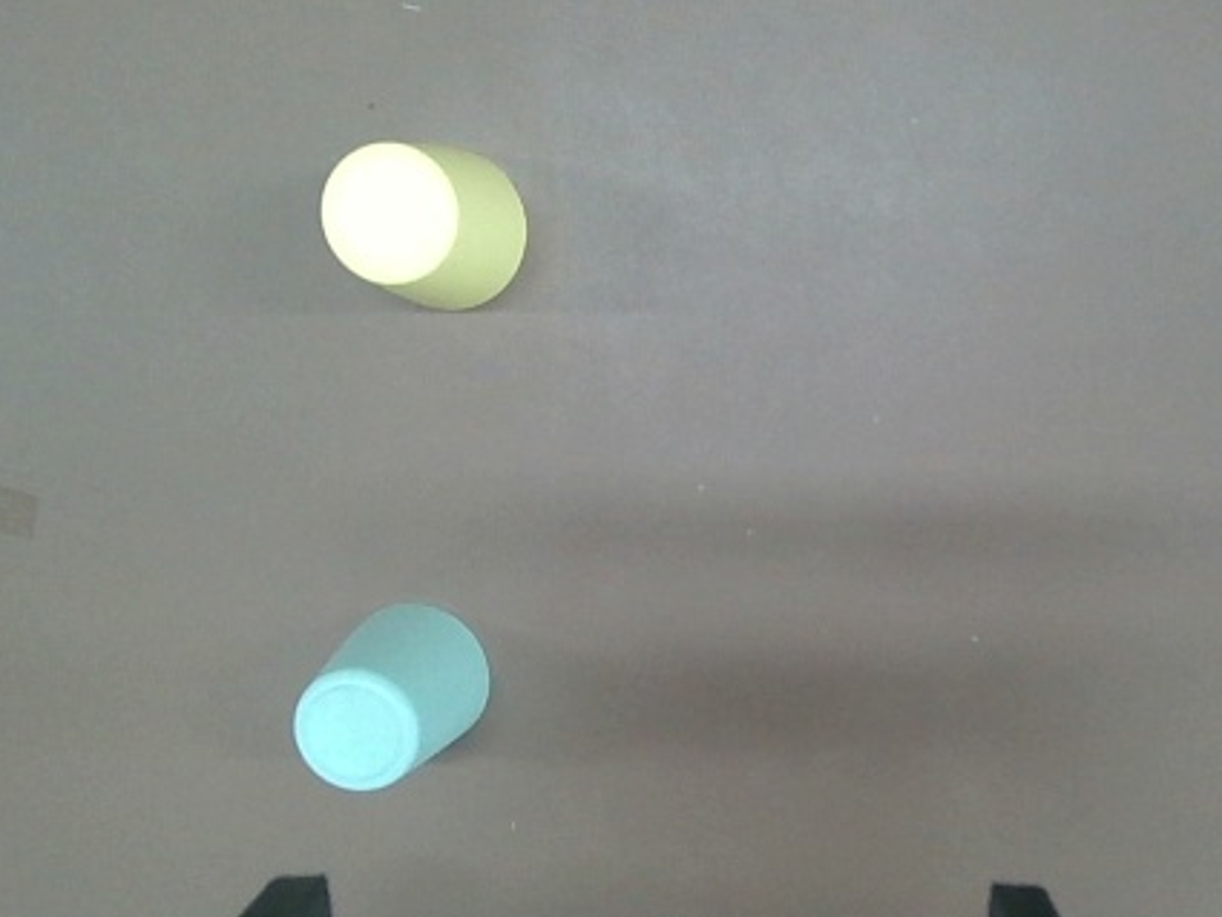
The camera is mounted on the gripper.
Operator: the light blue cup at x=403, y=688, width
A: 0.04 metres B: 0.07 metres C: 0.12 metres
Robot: B
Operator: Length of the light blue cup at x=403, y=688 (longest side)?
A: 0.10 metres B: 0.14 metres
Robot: A
